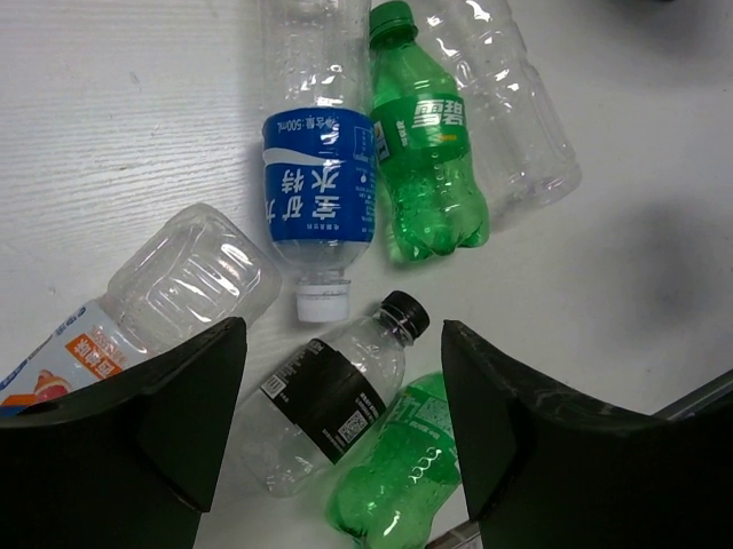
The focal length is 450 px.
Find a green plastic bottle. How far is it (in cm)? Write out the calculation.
Position in the image: (385, 502)
Opposite edges: (376, 443), (449, 495)
Size in the image = √((449 − 376)² + (495 − 443)²) = 90 px
Real size ≈ 5.2 cm
Distance = focal length × real size / size in the image = 450 × 5.2 / 90 = 26.0 cm
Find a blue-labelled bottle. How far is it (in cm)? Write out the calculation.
Position in the image: (318, 134)
Opposite edges: (265, 161), (375, 159)
Size in the image = √((375 − 265)² + (161 − 159)²) = 110 px
Real size ≈ 6.0 cm
Distance = focal length × real size / size in the image = 450 × 6.0 / 110 = 24.5 cm
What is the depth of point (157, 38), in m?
0.254
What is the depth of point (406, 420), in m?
0.278
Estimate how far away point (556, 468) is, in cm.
6.2
